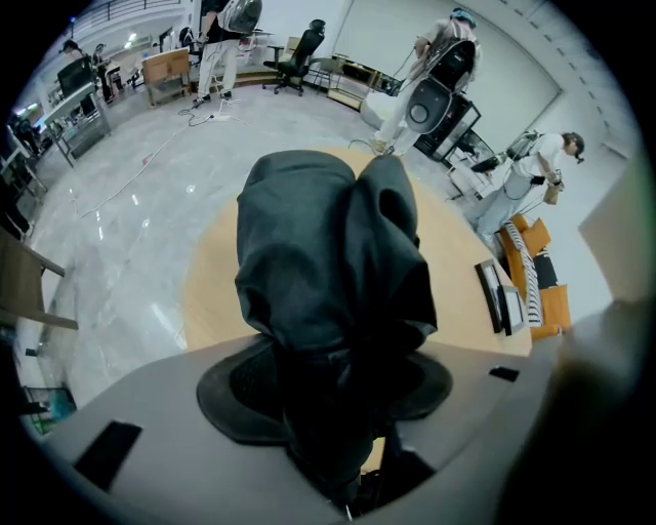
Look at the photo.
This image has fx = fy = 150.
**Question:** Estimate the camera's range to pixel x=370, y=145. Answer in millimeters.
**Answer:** 1304

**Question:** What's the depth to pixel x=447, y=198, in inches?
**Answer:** 54

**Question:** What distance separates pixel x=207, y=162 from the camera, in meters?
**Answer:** 0.69

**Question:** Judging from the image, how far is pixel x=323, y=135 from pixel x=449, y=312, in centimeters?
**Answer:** 149

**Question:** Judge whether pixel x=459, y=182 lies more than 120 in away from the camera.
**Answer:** Nope.

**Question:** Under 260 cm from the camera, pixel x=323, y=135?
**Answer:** Yep.

